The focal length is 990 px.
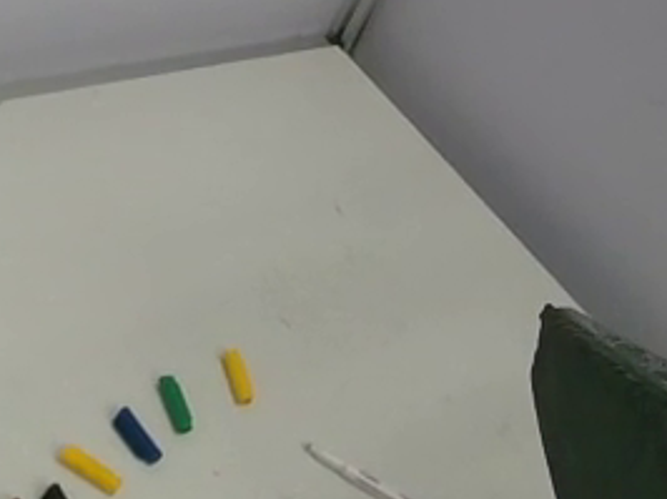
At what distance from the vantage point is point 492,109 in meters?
0.995

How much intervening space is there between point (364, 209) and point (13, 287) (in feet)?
1.109

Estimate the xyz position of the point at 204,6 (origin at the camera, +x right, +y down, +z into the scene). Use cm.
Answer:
(-12.5, -23.4, 93.1)

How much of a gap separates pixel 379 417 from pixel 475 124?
38.6cm

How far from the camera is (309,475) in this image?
688mm

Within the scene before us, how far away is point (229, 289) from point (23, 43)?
11.04 inches

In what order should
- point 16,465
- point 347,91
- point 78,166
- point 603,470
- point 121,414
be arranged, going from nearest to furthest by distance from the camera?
point 603,470 → point 16,465 → point 121,414 → point 78,166 → point 347,91

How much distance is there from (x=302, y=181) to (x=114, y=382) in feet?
0.969

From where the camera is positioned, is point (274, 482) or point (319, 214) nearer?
point (274, 482)

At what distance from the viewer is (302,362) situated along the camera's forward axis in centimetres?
75.1

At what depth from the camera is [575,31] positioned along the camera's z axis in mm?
907

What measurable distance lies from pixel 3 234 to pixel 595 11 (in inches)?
21.49

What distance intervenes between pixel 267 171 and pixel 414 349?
0.209 m

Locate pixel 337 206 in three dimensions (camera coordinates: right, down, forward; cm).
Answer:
(0.2, -3.9, 88.8)

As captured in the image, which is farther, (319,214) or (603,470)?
(319,214)

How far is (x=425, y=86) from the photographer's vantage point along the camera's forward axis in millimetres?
1051

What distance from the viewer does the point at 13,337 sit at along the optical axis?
0.664 m

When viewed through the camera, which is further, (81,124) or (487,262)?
(487,262)

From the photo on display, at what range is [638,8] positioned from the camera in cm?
85.9

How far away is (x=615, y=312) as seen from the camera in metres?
0.951

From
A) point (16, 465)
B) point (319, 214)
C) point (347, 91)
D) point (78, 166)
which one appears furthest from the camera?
point (347, 91)

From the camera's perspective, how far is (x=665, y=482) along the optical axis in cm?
10.4

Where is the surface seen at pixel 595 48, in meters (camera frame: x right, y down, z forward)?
(0.233, -0.180, 0.897)
